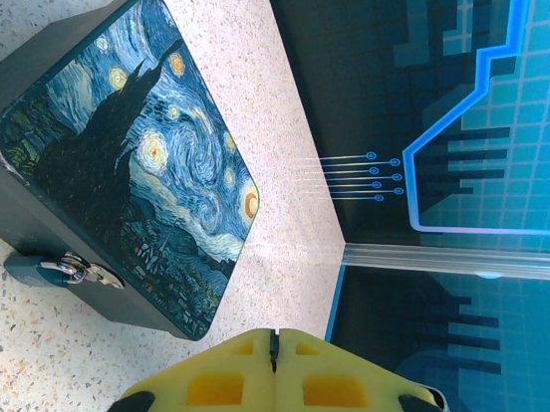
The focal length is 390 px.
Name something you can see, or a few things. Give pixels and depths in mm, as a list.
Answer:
- swirling night-sky lid [135,160]: 192 mm
- small dark teal padlock [41,270]: 197 mm

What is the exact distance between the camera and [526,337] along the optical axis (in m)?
0.685

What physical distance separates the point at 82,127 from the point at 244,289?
0.318 metres

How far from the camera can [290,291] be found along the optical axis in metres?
0.576

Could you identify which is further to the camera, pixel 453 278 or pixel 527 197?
pixel 453 278

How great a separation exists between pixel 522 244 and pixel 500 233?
52 millimetres

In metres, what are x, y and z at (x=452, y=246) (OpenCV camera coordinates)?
(0.372, 0.085, 0.813)

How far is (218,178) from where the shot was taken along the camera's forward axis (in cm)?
26.1

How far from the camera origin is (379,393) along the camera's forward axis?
6.3 cm

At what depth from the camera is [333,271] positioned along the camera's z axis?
789 millimetres

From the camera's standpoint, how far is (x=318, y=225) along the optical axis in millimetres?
692

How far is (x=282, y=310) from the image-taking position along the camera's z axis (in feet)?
1.800

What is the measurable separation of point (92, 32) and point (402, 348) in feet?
2.448

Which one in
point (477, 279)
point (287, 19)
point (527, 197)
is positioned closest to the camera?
point (287, 19)

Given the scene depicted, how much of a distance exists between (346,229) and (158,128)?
2.303 ft

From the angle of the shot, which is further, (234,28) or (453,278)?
(453,278)

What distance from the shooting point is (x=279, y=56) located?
0.535 metres

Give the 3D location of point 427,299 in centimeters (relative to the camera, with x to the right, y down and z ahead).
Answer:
(31.2, 19.0, 79.0)
